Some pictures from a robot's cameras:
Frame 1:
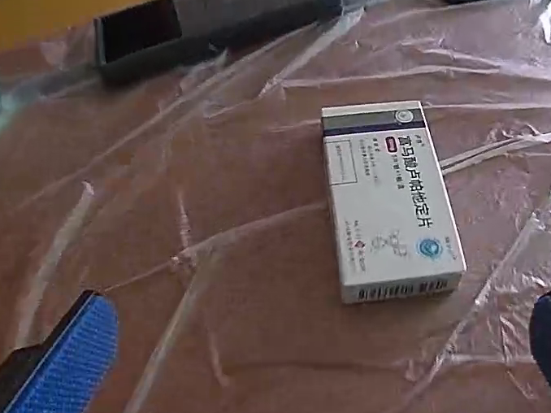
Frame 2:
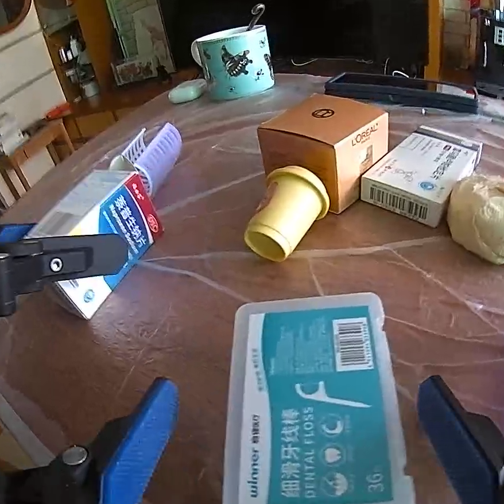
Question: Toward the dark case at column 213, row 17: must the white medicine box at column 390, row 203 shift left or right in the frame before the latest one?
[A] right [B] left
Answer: [B] left

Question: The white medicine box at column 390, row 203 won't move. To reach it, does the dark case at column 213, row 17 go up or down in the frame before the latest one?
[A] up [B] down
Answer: [B] down

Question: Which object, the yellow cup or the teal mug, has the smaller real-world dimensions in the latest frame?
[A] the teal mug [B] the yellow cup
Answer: [B] the yellow cup

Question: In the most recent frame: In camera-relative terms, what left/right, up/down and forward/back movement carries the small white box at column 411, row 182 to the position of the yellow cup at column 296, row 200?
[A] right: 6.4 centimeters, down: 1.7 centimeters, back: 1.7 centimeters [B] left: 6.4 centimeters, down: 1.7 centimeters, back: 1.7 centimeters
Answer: [B] left: 6.4 centimeters, down: 1.7 centimeters, back: 1.7 centimeters

